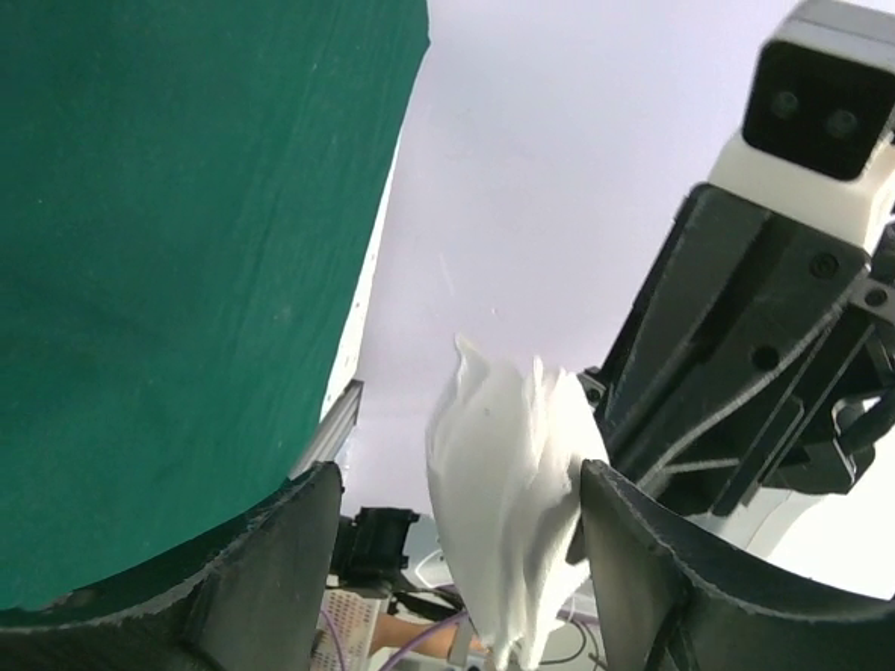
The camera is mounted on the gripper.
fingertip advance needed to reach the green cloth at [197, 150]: 16.9 cm
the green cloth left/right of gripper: left
